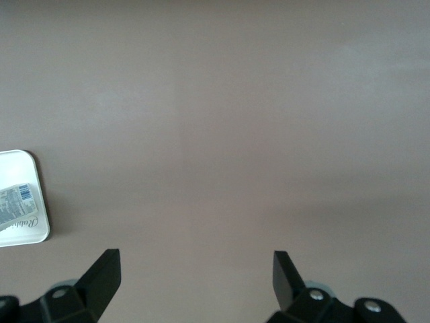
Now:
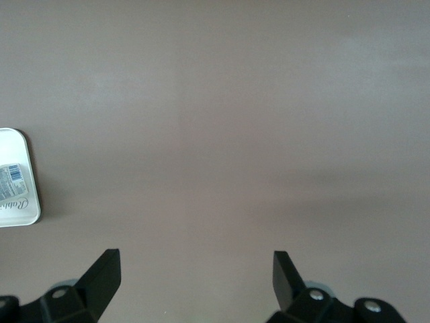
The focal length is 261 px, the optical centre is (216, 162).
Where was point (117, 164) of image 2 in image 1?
[121, 180]
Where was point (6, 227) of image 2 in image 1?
[18, 245]
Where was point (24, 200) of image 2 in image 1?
[34, 219]
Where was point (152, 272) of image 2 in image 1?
[159, 286]
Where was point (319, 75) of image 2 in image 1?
[317, 83]
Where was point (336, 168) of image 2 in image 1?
[340, 175]
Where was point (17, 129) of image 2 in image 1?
[26, 150]
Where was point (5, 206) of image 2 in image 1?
[17, 225]
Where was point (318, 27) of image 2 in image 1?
[313, 37]
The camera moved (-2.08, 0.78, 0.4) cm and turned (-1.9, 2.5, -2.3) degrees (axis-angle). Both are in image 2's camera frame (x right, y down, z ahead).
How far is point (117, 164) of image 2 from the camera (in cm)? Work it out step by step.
Same point in image 1: (121, 180)
Lens distortion: small
Corrected for the turn = (121, 180) rotated by (1.9, -2.5, 2.3) degrees = (108, 167)
Disparity in x = 108 - 117 = -9 px, too small to triangulate
Estimated depth ≈ 57.8 cm
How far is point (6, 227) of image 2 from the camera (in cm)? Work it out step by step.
Same point in image 1: (18, 245)
Lens distortion: small
Corrected for the turn = (18, 245) rotated by (1.9, -2.5, 2.3) degrees = (-2, 230)
Disparity in x = -2 - 6 = -8 px, too small to triangulate
Estimated depth ≈ 60.4 cm
